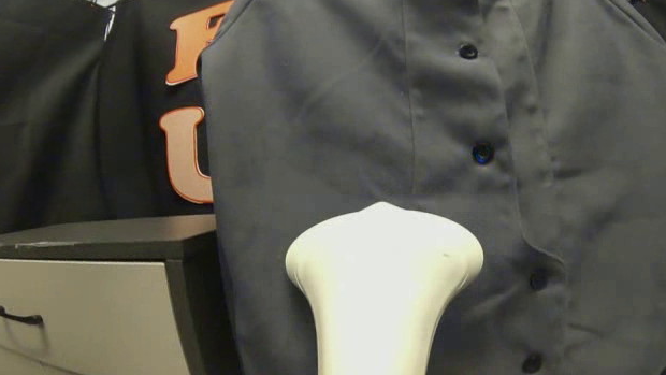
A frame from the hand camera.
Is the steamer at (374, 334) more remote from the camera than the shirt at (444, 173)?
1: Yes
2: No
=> 2
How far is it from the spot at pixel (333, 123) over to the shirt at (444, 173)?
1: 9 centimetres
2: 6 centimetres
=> 1
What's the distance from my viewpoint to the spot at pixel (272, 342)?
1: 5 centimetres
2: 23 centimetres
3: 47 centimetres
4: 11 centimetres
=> 2
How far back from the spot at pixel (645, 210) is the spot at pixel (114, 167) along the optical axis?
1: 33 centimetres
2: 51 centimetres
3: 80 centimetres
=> 3
